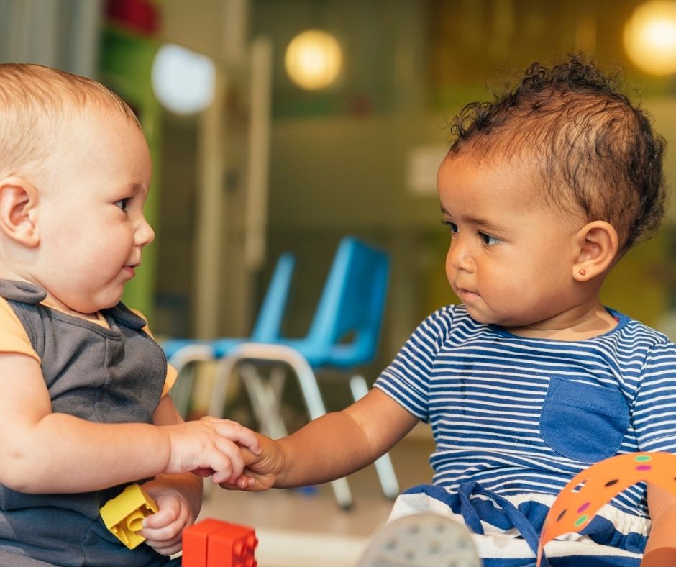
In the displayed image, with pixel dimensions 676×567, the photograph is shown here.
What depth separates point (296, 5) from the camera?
16.7ft

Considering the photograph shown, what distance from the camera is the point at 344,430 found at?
92 cm

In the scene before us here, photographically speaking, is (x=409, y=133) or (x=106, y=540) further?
(x=409, y=133)

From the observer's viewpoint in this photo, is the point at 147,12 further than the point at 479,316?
Yes

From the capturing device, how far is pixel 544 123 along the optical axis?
2.91 ft

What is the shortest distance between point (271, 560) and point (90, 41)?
1856 millimetres

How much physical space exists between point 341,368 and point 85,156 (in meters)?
2.04

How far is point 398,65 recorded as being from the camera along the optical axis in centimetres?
493

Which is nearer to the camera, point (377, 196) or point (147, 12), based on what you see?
point (147, 12)

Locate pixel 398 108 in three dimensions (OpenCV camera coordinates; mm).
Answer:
(334, -963, 4875)

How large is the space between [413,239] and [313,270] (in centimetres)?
58

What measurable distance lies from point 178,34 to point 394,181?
4.47 feet

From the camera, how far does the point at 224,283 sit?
4.86 metres

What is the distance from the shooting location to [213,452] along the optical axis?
27.8 inches

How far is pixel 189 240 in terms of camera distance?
181 inches

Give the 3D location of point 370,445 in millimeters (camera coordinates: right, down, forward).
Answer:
(35, 172, 943)

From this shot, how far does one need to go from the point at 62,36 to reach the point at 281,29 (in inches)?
93.6

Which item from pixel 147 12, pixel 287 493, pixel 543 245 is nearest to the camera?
pixel 543 245

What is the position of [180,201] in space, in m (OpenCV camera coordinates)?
(-0.80, -0.41, 4.50)

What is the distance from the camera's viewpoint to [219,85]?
4.70m

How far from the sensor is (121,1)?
11.6 feet

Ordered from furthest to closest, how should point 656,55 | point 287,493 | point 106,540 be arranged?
point 656,55 → point 287,493 → point 106,540

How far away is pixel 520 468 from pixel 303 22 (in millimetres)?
4582
